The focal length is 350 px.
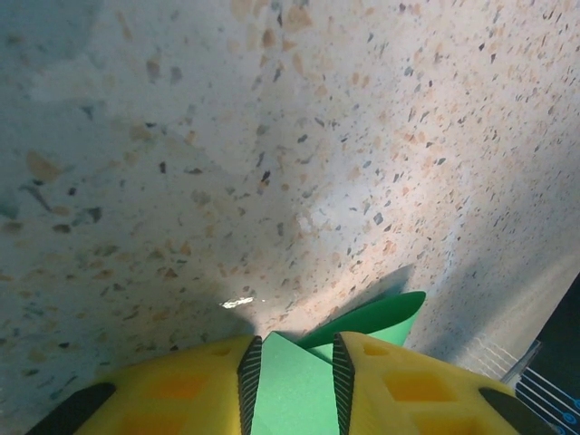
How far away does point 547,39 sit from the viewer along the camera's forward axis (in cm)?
11.3

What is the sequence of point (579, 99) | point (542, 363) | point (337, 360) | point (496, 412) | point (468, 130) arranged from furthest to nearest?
1. point (542, 363)
2. point (579, 99)
3. point (468, 130)
4. point (337, 360)
5. point (496, 412)

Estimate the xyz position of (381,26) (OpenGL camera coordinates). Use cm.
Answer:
(1.8, 3.8, -6.9)

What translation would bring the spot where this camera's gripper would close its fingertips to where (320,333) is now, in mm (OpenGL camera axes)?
(8, -2, -17)

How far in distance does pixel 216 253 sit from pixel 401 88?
0.056 m

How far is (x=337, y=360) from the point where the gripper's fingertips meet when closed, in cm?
1.2

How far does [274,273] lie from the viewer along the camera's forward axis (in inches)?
3.34

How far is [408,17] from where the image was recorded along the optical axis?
0.238 ft

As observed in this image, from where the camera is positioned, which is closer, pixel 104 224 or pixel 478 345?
pixel 104 224

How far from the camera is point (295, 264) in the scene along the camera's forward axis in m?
0.088

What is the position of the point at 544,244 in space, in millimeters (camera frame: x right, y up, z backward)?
(185, -20, -254)

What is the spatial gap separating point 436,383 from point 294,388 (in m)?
0.066

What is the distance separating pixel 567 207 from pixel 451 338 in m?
0.128

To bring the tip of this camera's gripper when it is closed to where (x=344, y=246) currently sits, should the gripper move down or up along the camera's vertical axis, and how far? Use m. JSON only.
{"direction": "up", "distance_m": 0.026}

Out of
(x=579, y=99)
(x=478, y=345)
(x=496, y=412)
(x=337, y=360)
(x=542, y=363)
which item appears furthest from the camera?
(x=542, y=363)

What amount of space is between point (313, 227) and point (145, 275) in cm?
4.0

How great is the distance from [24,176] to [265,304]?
0.192ft

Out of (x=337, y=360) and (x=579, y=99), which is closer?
(x=337, y=360)

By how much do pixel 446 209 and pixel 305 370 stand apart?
75 mm

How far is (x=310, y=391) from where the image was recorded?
126mm

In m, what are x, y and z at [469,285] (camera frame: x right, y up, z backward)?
(0.097, -0.037, -0.189)

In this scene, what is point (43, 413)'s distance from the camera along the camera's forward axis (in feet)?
0.210

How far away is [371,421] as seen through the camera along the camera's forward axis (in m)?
0.054

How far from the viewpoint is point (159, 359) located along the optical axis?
0.238 feet

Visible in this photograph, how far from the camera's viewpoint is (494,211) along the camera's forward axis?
15.8cm

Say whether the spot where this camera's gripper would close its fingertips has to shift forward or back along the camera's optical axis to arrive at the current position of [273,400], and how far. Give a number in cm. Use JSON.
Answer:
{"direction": "forward", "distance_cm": 2.1}
